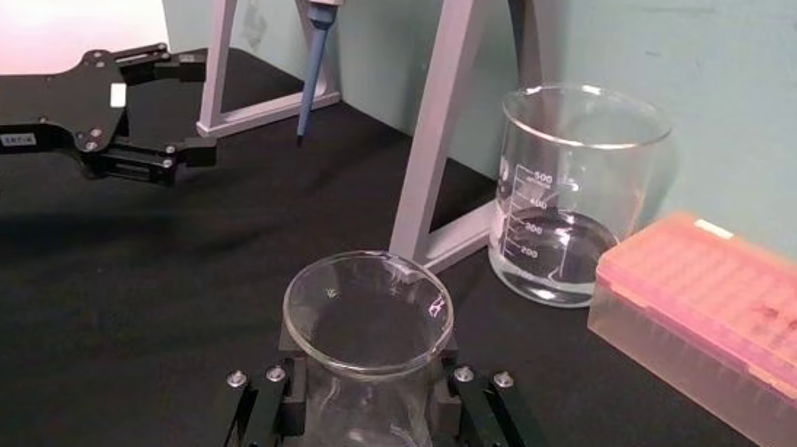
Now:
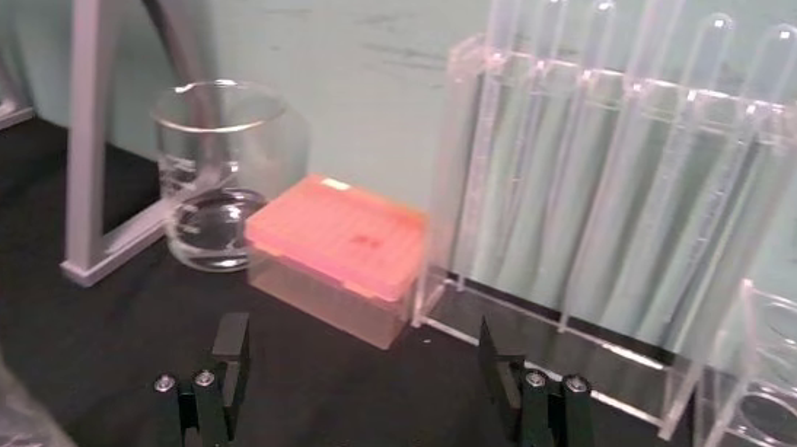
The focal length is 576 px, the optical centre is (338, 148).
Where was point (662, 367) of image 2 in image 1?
out of view
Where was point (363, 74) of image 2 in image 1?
[785, 96]
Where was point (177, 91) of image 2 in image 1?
[527, 92]
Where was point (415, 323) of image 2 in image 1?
out of view
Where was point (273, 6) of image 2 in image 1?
[659, 3]
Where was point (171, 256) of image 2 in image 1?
[492, 271]
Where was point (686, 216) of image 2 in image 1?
out of view
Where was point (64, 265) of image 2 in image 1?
[384, 261]
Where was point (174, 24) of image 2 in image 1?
[537, 17]
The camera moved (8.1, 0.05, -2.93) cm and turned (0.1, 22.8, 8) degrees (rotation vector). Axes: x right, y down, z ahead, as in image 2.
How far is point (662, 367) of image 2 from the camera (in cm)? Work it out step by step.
Same point in image 1: out of view, so can't triangulate
Depth by eye ≈ 34.8 cm
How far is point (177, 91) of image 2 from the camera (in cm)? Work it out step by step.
Same point in image 1: (527, 92)
Lens distortion: small
With the camera's turn undone = (527, 92) rotated by (-0.1, -22.8, -8) degrees = (283, 87)
Disparity in x = 283 - 177 = 106 px
Pixels from centre = 283 - 338 = -55 px
Depth = (focal length * move right - pixels from centre * move ahead) / disparity = (576 * 8.1 - (-55) * (-2.93)) / 106 = (4665.6 - 161.15) / 106 = 4504.45 / 106 = 42.5 cm
